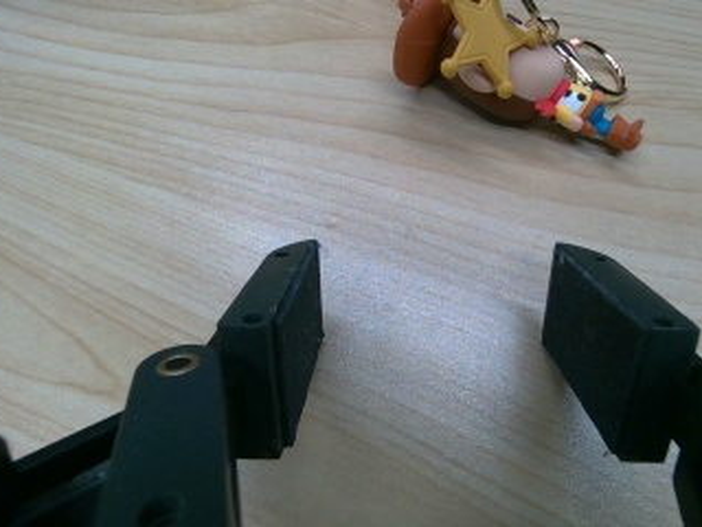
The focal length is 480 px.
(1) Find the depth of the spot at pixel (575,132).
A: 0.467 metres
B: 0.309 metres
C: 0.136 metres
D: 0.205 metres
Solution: C: 0.136 metres
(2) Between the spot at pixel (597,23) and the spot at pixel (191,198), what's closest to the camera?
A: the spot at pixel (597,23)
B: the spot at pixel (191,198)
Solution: B: the spot at pixel (191,198)
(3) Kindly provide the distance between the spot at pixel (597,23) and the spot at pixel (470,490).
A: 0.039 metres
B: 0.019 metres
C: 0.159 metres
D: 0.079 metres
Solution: C: 0.159 metres
